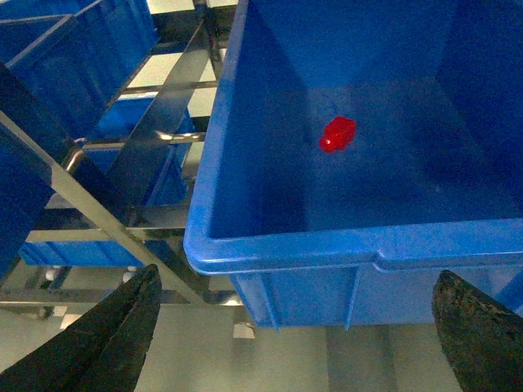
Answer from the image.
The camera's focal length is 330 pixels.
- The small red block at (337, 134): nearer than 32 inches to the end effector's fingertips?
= yes
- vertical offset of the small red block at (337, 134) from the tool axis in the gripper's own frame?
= 3.5 inches down
